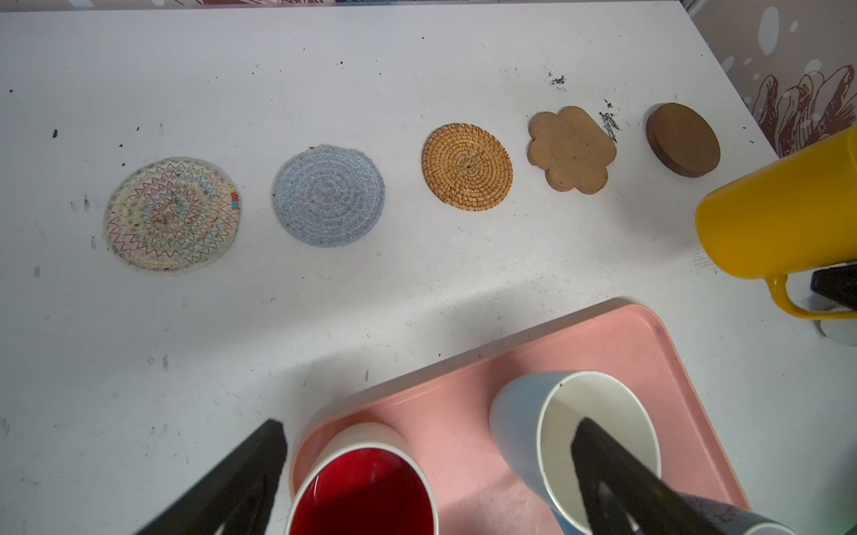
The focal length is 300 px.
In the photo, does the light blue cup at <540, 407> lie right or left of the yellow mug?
left
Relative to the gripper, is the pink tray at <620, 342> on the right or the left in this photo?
right
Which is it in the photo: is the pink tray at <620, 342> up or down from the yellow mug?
down
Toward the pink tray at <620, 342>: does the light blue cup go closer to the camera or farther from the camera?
farther
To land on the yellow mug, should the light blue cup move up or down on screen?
up
